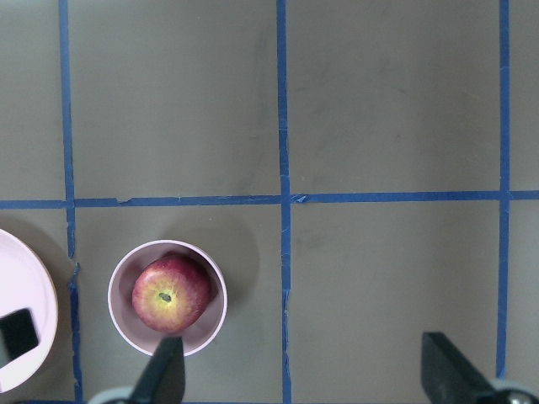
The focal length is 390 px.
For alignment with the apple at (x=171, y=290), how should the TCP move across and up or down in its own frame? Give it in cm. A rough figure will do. left: 11, down: 5
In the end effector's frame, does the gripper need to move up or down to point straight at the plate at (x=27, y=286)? down
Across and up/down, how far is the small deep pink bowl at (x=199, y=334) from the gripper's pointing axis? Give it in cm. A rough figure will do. left: 9, down: 10
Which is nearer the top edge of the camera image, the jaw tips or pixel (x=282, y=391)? the jaw tips
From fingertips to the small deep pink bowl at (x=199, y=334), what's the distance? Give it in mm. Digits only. 271
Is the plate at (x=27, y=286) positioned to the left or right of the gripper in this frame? left
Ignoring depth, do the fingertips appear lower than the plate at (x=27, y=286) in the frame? yes
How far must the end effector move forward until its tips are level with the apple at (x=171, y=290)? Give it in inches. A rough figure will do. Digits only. 8
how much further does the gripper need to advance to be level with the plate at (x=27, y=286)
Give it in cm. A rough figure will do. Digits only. 27
